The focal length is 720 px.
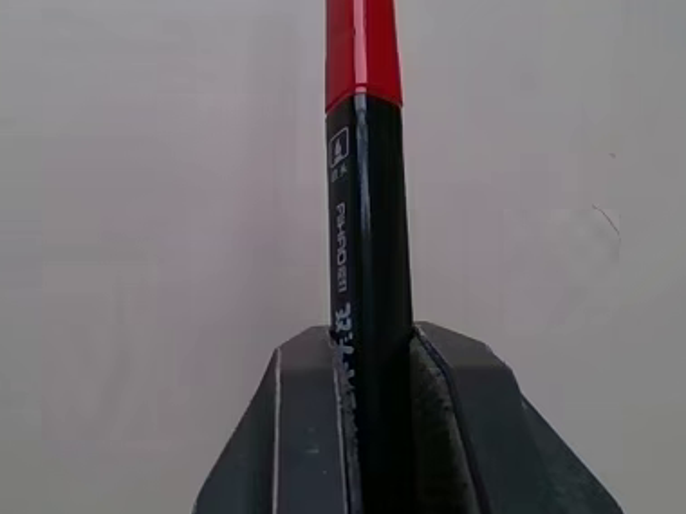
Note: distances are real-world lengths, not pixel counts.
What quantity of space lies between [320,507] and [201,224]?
89 millimetres

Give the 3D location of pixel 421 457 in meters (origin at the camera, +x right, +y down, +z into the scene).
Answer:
(0.009, 0.023, 0.083)

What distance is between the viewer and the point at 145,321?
0.133m

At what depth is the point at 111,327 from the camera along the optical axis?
0.429 ft

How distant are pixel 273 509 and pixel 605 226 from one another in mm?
129

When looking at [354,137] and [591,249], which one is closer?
[354,137]

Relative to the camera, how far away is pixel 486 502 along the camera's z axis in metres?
0.064

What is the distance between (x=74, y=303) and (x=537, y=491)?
0.095 m

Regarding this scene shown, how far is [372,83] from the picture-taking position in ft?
0.349

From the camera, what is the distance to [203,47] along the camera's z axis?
154 millimetres

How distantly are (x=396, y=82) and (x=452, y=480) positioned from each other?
0.062 metres

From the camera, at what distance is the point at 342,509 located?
62mm

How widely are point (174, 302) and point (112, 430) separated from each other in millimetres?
27

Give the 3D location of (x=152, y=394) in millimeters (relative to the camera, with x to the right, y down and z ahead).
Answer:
(-35, 25, 128)

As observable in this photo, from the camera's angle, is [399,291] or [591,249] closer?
[399,291]

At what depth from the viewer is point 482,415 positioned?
0.237 feet

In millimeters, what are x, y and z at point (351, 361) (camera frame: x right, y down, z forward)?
(1, 14, 92)

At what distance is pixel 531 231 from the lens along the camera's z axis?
0.162 meters

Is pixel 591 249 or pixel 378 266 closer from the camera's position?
pixel 378 266

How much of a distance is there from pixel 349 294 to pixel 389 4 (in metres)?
0.049

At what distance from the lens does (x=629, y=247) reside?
0.557ft
